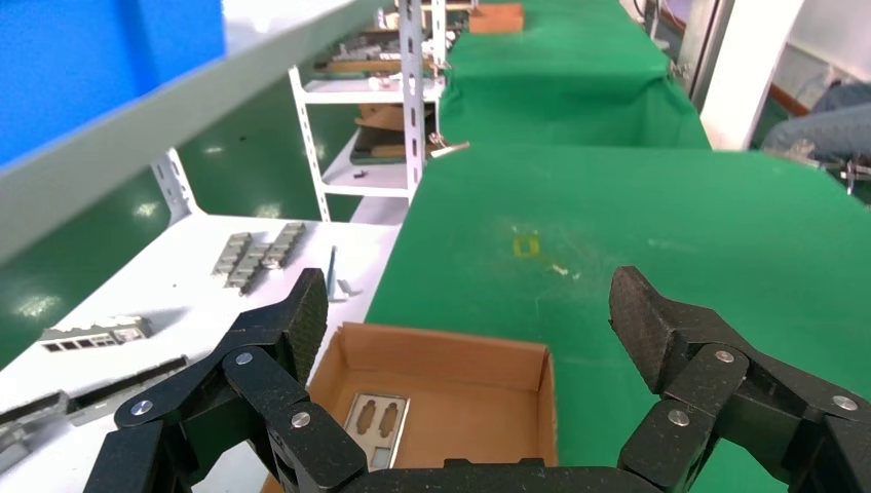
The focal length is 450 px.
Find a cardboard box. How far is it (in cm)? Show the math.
Pixel: (494, 20)
Edges: (469, 18), (523, 18)
Span in the image = 523 − 469 = 54 px
Actual span ≈ 17.8 cm
Depth = focal length × actual span ÷ span in the image = 450 × 17.8 ÷ 54 = 148.3 cm
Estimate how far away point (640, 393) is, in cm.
38.4
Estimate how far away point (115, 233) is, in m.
2.094
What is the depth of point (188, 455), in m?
0.096
